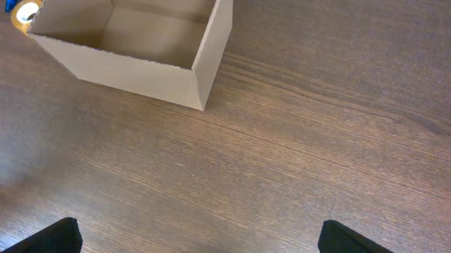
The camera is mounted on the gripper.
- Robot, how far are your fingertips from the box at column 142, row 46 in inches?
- Approximately 13 in
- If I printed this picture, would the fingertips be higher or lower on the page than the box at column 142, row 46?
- Lower
